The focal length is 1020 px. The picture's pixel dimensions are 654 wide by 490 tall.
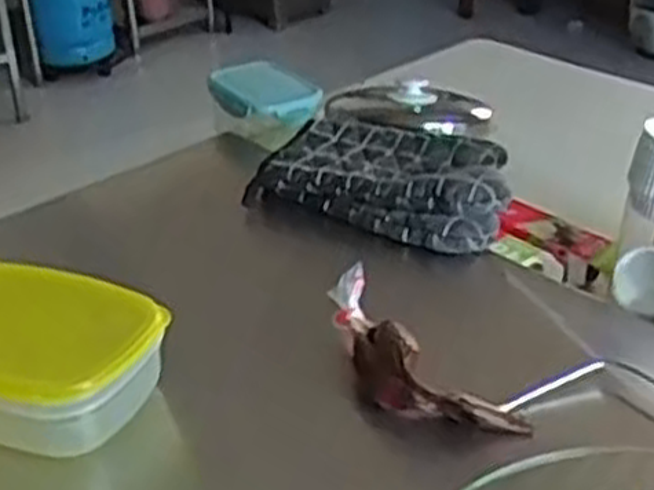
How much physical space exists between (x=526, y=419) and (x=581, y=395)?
0.171 feet

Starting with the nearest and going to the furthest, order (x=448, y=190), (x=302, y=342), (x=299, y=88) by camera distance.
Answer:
(x=448, y=190) → (x=302, y=342) → (x=299, y=88)

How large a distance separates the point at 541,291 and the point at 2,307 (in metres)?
0.474

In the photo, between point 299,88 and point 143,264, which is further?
point 299,88

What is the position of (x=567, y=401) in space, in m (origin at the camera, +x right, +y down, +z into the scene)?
(0.187, 0.121, 0.795)

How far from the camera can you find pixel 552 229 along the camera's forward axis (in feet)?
3.369

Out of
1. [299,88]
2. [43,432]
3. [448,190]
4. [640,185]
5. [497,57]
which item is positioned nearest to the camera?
[43,432]

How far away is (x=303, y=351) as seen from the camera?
1.069 m

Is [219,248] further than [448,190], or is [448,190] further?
[219,248]

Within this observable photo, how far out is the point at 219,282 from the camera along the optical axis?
1.085m

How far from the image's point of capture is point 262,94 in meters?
1.227

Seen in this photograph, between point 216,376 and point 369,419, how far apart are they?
0.350 m

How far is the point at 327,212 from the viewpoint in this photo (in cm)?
105.3

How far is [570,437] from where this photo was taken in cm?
77.5

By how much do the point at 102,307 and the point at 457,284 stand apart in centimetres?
36.0

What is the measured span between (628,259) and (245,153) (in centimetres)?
50.9

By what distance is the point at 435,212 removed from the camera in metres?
0.976

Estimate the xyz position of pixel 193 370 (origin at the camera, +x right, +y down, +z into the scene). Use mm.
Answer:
(-146, 137, 1120)

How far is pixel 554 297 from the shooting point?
966 millimetres

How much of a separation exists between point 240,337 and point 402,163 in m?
0.253

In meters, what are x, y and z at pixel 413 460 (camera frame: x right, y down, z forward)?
(0.065, 0.162, 0.771)

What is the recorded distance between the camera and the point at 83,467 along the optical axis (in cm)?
78.6

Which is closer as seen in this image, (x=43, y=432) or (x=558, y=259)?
(x=43, y=432)
